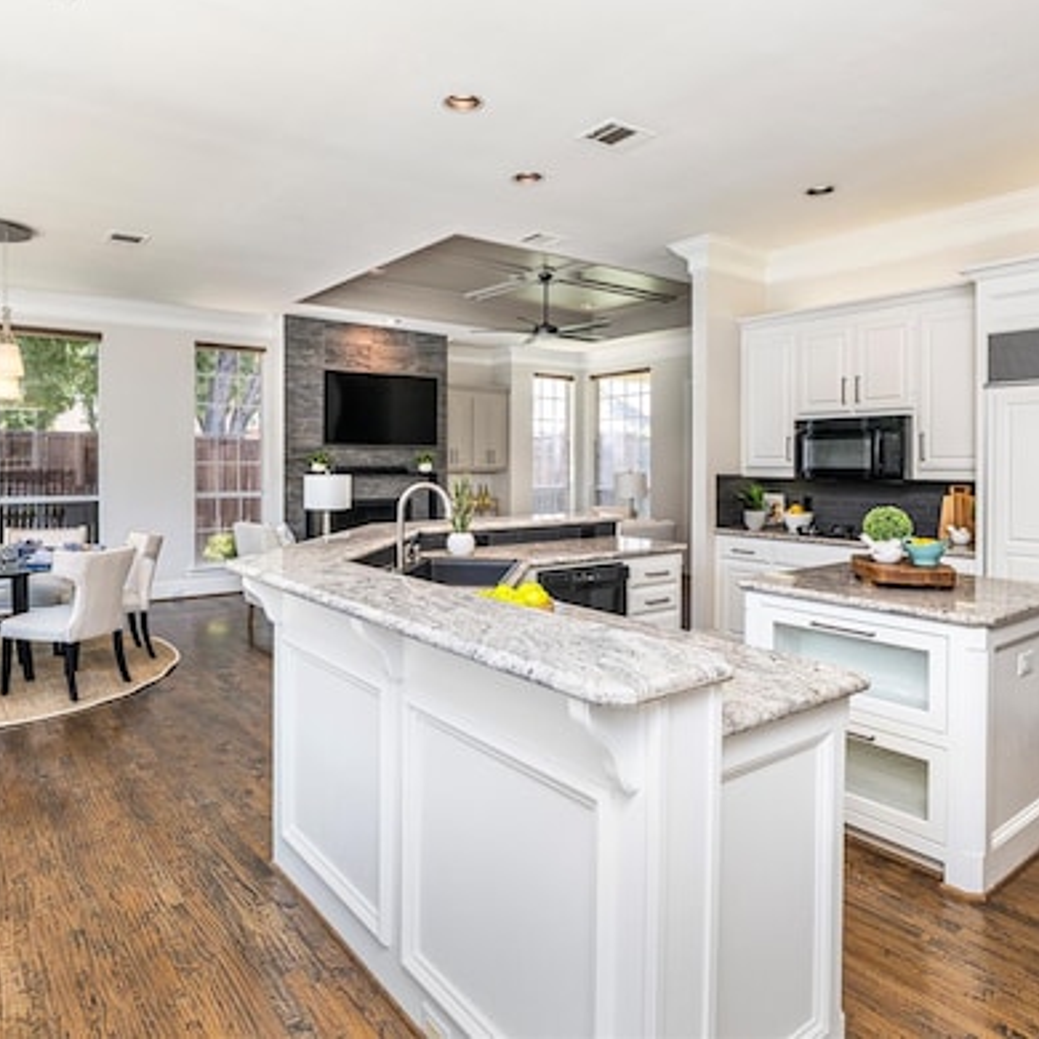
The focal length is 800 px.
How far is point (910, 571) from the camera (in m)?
2.889
